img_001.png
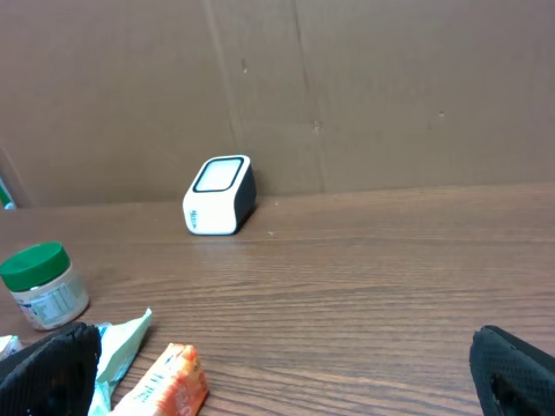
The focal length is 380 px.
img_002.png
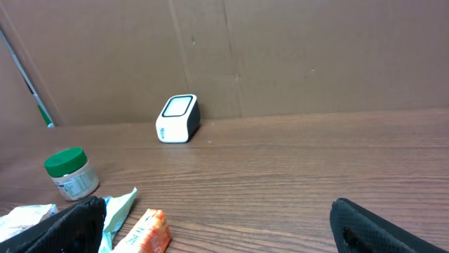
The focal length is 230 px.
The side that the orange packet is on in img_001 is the left.
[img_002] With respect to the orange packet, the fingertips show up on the right side of the frame.
